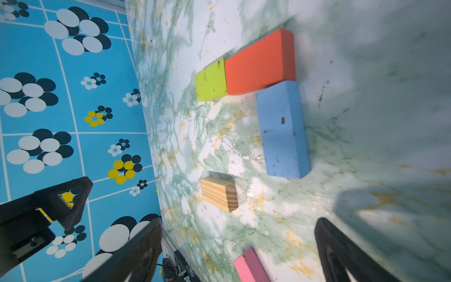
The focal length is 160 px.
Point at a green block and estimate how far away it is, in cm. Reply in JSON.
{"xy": [210, 77], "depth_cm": 16.2}
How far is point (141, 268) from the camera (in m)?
0.079
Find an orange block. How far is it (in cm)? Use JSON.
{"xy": [262, 66], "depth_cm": 11.2}
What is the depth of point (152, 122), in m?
0.441
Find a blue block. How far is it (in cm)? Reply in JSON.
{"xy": [279, 111], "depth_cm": 10.6}
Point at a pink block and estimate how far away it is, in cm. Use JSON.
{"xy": [248, 265], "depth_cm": 15.8}
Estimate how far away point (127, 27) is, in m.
0.582
